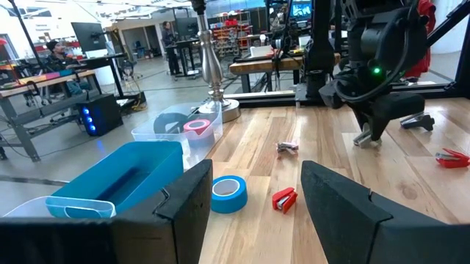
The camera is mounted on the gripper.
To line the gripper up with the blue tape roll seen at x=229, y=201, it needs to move 22 mm to the left.
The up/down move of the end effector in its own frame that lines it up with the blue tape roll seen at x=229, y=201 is 155 mm down.
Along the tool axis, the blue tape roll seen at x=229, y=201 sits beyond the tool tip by 196 mm.
